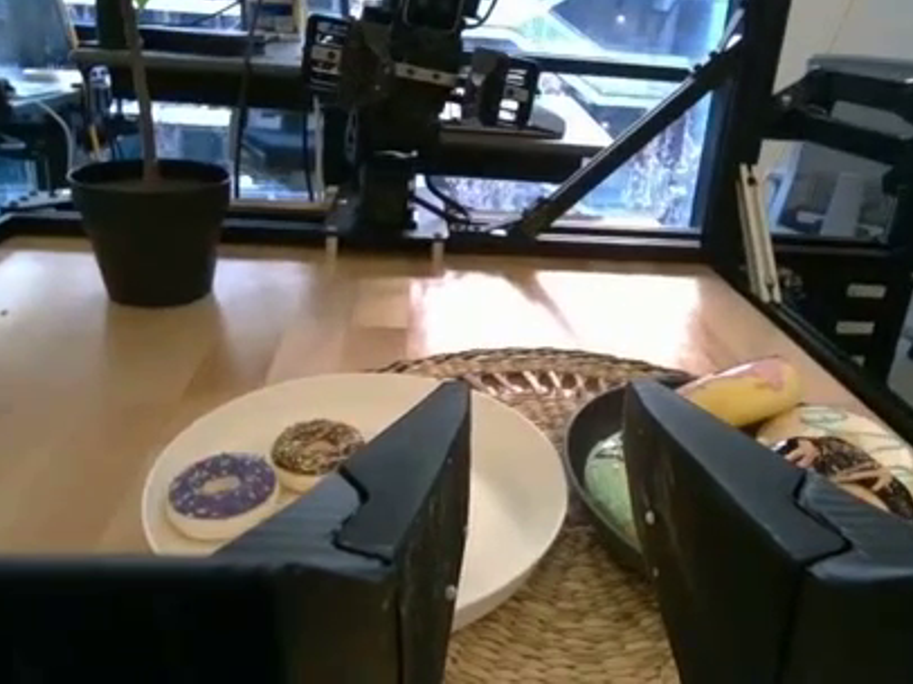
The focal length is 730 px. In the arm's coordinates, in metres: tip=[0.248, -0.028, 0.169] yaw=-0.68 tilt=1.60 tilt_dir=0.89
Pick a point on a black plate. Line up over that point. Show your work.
Black plate: pixel (594, 424)
Where the gripper would land: below the image
Gap right in the image ≈ 0.058 m
Gap up in the image ≈ 0.242 m
Image right, in the arm's axes = (cos(yaw), sin(yaw)) = (cos(-0.68), sin(-0.68)) = (0.778, -0.629)
Image up, in the arm's axes = (-sin(yaw), cos(yaw)) = (0.629, 0.778)
Move = gap right × image right + gap up × image up = 0.058 × (0.778, -0.629) + 0.242 × (0.629, 0.778) = (0.197, 0.152) m
New position = tip + move = (0.248, -0.028) + (0.197, 0.152) = (0.445, 0.124) m
Length of the move = √(0.197² + 0.152²) = 0.249 m
Lined up before the move (within 0.02 m)? 0.249 ≥ 0.02, so no
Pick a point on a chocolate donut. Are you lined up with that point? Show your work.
Chocolate donut: pixel (223, 489)
Where the gripper would land: below the image
Gap right in the image ≈ -0.112 m
Gap up in the image ≈ 0.172 m
Image right, in the arm's axes = (cos(yaw), sin(yaw)) = (cos(-0.68), sin(-0.68)) = (0.778, -0.629)
Image up, in the arm's axes = (-sin(yaw), cos(yaw)) = (0.629, 0.778)
Move = gap right × image right + gap up × image up = -0.112 × (0.778, -0.629) + 0.172 × (0.629, 0.778) = (0.021, 0.204) m
New position = tip + move = (0.248, -0.028) + (0.021, 0.204) = (0.269, 0.176) m
Length of the move = √(0.021² + 0.204²) = 0.205 m
Lined up (within 0.02 m)? 0.205 ≥ 0.02, so no
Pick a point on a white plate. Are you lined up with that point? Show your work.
White plate: pixel (518, 480)
Where the gripper would land: below the image
Gap right in the image ≈ 0.018 m
Gap up in the image ≈ 0.208 m
Image right, in the arm's axes = (cos(yaw), sin(yaw)) = (cos(-0.68), sin(-0.68)) = (0.778, -0.629)
Image up, in the arm's axes = (-sin(yaw), cos(yaw)) = (0.629, 0.778)
Move = gap right × image right + gap up × image up = 0.018 × (0.778, -0.629) + 0.208 × (0.629, 0.778) = (0.145, 0.151) m
New position = tip + move = (0.248, -0.028) + (0.145, 0.151) = (0.393, 0.123) m
Length of the move = √(0.145² + 0.151²) = 0.209 m
Lined up (within 0.02 m)? 0.209 ≥ 0.02, so no
